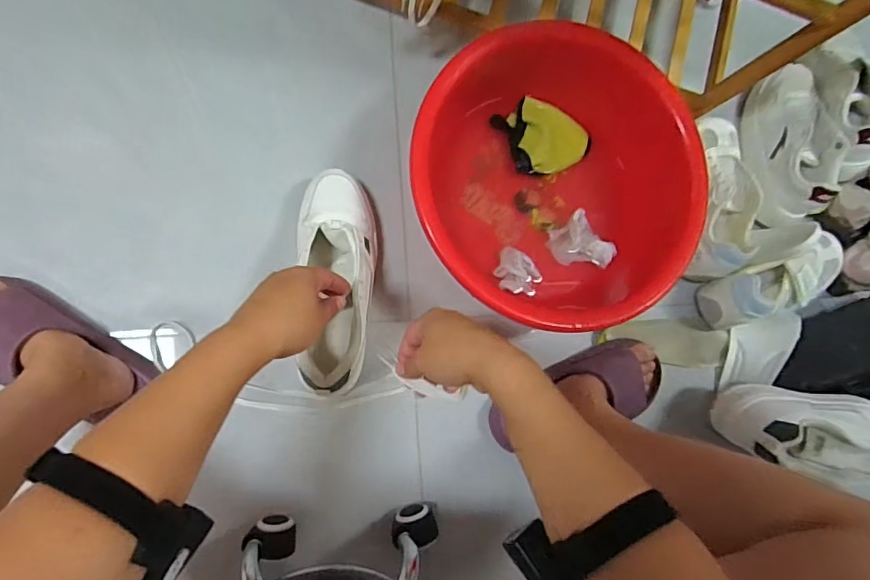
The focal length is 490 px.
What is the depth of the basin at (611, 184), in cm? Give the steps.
Edges: (557, 20), (557, 332)
Actual span parallel to the image plane ≈ 41.8 cm
Span in pixels = 332 − 20 = 312 px
Distance from the camera = focal length × actual span / span in pixels = 490 × 41.8 / 312 = 65.6 cm
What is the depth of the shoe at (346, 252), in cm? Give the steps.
Edges: (336, 168), (336, 393)
Actual span parallel to the image plane ≈ 28.6 cm
Span in pixels = 393 − 168 = 225 px
Distance from the camera = focal length × actual span / span in pixels = 490 × 28.6 / 225 = 62.3 cm
